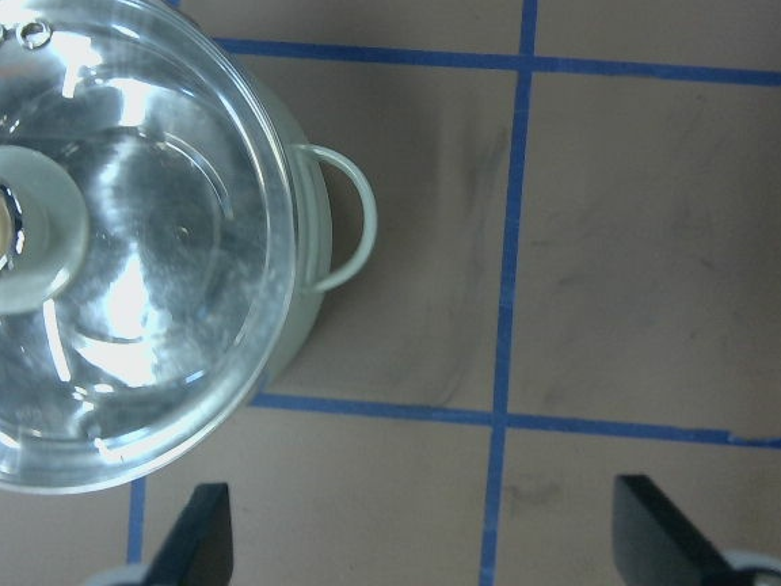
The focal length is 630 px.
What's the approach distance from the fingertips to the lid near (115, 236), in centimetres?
18.1 centimetres
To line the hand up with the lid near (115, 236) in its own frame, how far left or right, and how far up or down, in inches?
left 5.8 inches, up 2.2 inches
